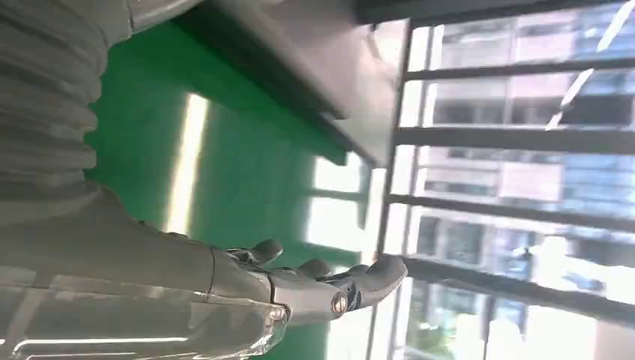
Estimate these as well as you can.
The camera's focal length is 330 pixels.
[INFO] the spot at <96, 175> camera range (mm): 273
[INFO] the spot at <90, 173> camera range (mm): 269
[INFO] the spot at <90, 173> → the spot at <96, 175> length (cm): 0.5
